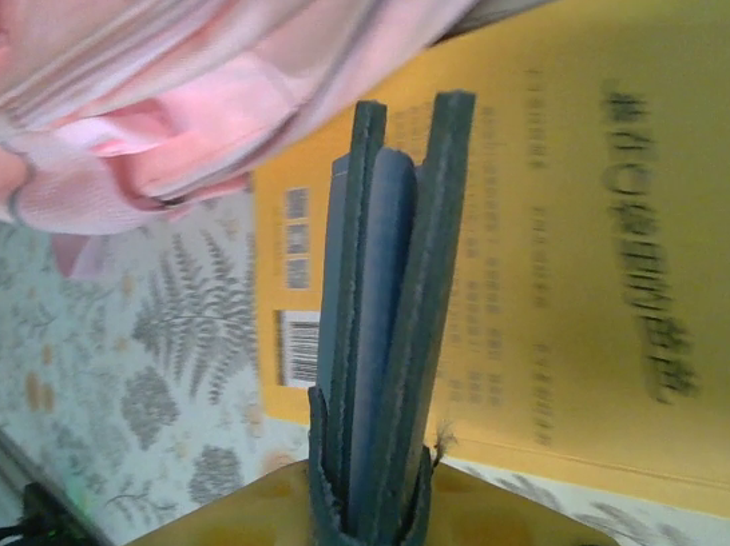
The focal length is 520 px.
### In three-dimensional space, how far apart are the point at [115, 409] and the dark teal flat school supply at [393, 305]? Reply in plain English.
A string stretched from the point at [115, 409] to the dark teal flat school supply at [393, 305] would measure 14.6 inches.

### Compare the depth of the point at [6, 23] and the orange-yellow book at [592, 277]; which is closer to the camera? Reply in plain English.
Comparing the point at [6, 23] with the orange-yellow book at [592, 277], the nearer to the camera is the orange-yellow book at [592, 277].

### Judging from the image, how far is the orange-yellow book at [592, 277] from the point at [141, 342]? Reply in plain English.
Between the orange-yellow book at [592, 277] and the point at [141, 342], the distance is 11.6 inches.

